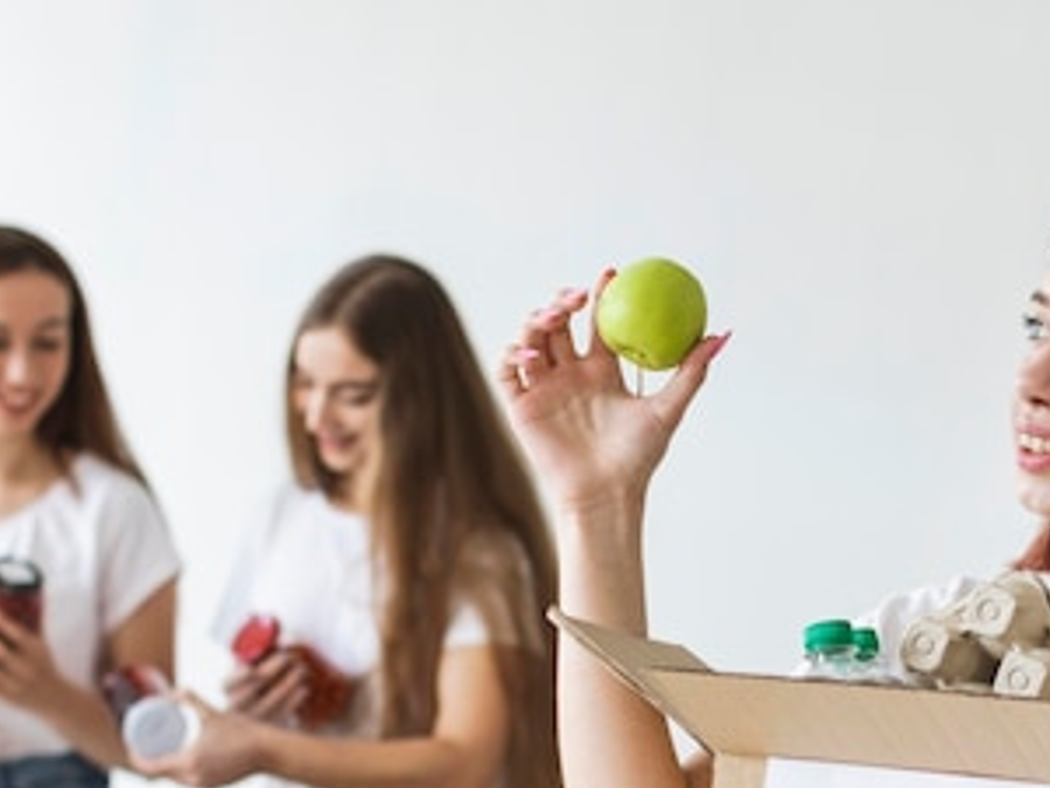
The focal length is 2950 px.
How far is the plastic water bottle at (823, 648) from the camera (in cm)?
152.1
